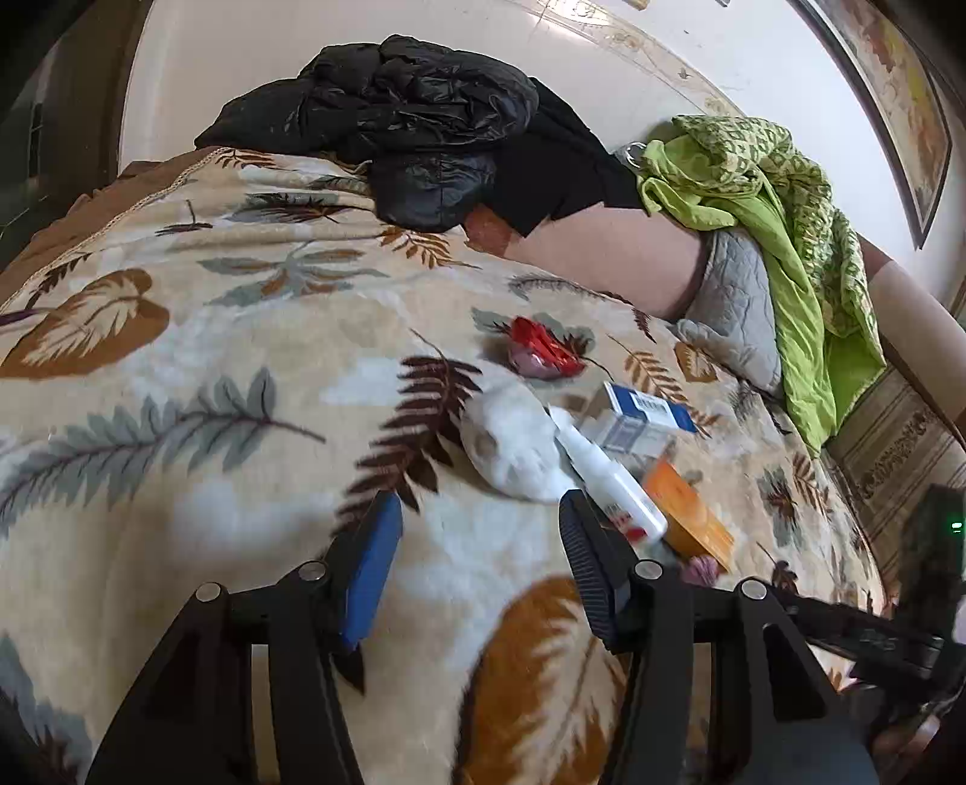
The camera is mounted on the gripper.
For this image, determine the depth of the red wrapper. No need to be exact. About 12 inches from the camera.
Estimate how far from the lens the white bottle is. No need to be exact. Somewhere near 9 inches.
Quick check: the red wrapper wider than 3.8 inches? no
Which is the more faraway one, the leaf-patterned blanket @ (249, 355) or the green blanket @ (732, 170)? That's the green blanket.
